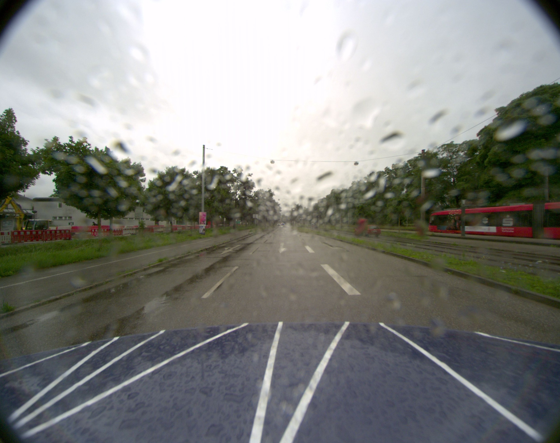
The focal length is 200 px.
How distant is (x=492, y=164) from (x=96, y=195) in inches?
1665

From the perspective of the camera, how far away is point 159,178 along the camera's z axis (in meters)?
30.5

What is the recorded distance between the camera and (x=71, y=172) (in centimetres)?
809

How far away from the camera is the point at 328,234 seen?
22.2 meters

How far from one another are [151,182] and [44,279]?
86.2ft

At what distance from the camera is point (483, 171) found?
3195 cm

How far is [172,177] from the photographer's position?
28.3m

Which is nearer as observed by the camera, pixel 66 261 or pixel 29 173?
pixel 66 261

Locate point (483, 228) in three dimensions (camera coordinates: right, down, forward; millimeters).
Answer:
(22309, 495, 21641)

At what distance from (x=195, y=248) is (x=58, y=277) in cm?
704

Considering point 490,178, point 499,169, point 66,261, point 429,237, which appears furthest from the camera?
point 499,169

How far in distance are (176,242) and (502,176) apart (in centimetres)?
4136

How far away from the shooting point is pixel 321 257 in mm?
9357

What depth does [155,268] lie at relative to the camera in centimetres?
760

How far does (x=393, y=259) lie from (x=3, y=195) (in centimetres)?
2053

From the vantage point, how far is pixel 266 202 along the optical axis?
54704 millimetres

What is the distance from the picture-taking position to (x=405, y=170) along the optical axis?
159ft

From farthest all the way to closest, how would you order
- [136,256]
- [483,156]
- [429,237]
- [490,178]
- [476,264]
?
[483,156], [490,178], [429,237], [136,256], [476,264]

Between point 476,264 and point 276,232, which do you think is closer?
point 476,264

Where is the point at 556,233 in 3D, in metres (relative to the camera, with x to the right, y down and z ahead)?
(22.35, 0.78, 15.96)

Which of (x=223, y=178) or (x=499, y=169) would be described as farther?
(x=223, y=178)

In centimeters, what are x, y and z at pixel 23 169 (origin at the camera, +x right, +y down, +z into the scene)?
(-1512, -314, 1155)

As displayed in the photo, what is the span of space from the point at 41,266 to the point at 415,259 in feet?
44.5
